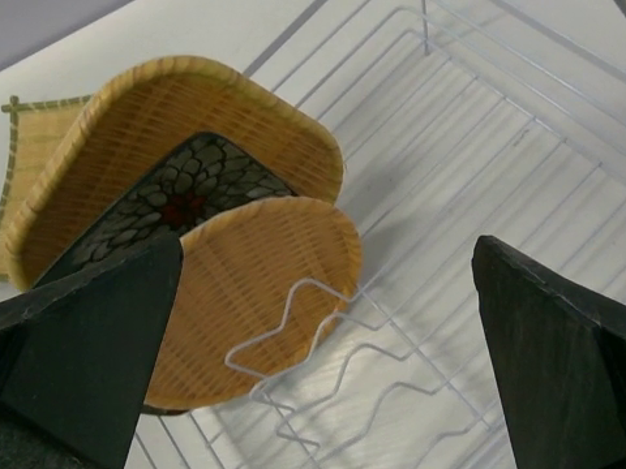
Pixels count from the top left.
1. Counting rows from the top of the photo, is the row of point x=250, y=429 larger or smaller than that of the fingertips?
The row number is larger for point x=250, y=429.
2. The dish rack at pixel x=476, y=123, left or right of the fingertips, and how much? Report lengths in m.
Estimate: 0.115 meters right.
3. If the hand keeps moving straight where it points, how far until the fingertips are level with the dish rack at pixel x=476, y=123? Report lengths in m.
I'd say 0.231 meters.
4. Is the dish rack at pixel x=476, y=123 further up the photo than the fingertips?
Yes.
